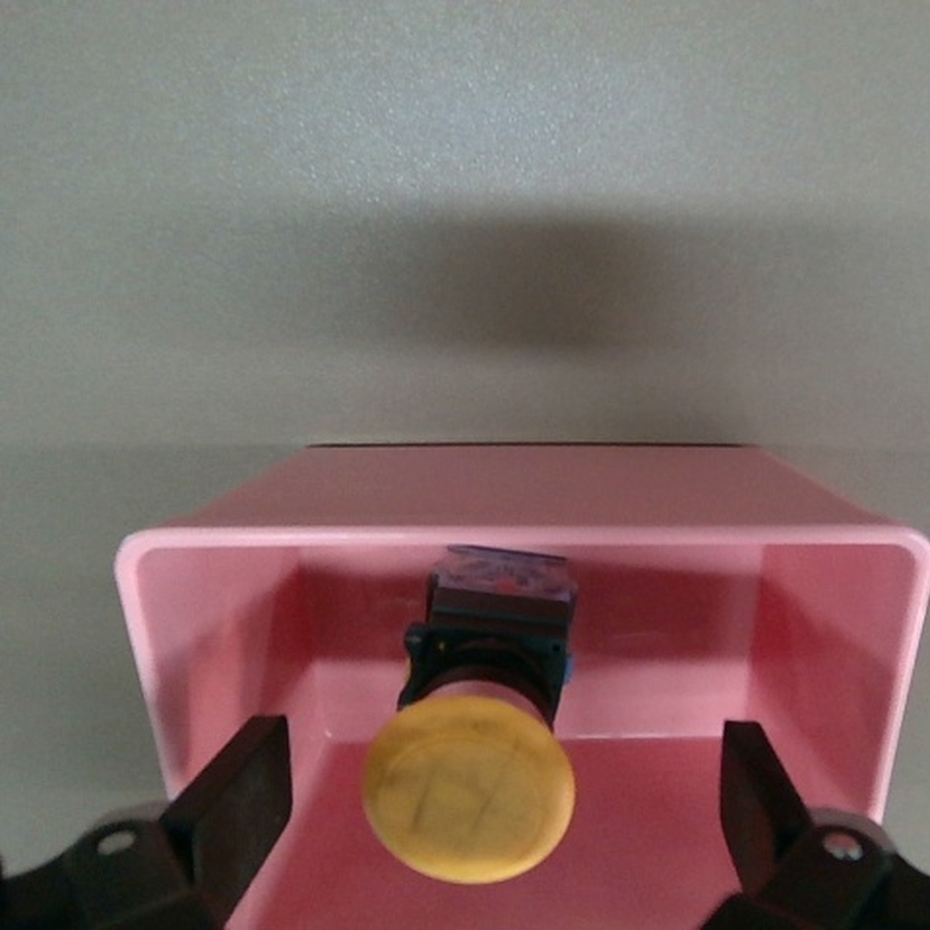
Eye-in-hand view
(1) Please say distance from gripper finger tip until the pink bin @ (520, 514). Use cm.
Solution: 5.7 cm
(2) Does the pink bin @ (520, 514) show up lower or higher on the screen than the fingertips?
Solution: higher
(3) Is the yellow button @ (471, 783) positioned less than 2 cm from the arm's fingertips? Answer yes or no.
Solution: no
